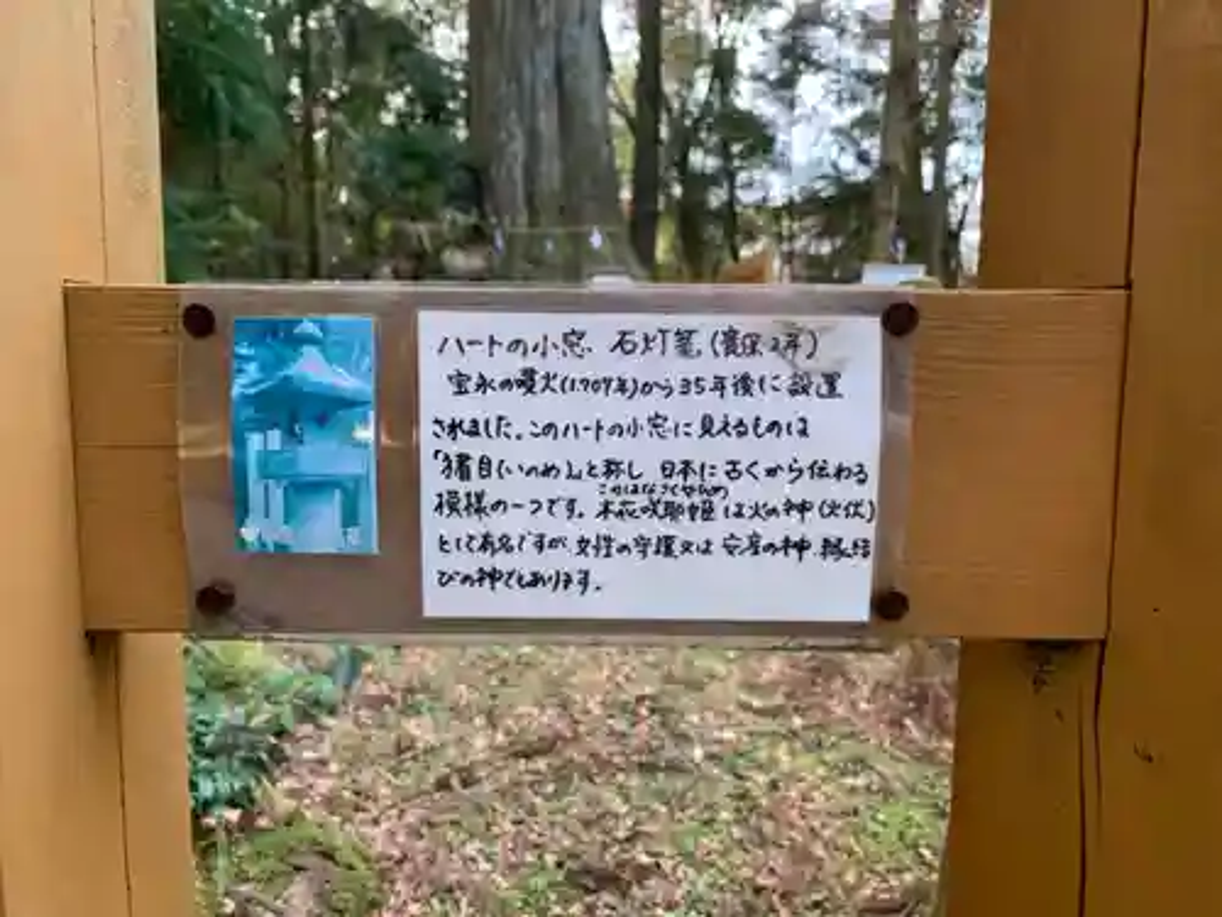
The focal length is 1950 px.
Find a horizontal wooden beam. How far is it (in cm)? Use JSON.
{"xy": [961, 478], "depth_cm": 84.2}
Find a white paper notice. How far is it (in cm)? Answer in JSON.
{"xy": [648, 468], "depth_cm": 84.4}
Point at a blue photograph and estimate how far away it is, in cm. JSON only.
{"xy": [304, 434], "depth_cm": 84.2}
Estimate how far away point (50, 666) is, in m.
0.838
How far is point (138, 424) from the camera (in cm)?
85.3
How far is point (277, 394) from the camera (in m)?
0.841
